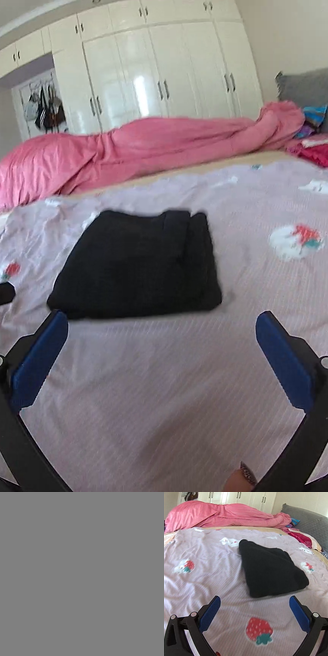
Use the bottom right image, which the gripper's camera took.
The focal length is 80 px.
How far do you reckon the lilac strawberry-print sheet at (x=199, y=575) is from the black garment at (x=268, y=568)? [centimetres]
My estimate is 20.4 cm.
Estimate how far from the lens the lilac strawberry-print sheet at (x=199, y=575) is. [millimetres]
About 237 mm.
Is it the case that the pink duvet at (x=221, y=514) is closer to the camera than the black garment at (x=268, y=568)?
no
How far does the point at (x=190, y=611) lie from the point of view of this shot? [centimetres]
That's 14.6 cm.
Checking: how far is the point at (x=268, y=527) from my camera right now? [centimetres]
The camera is 102.6 cm from the point at (x=268, y=527).
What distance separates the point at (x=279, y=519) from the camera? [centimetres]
Roughly 105.2 cm.
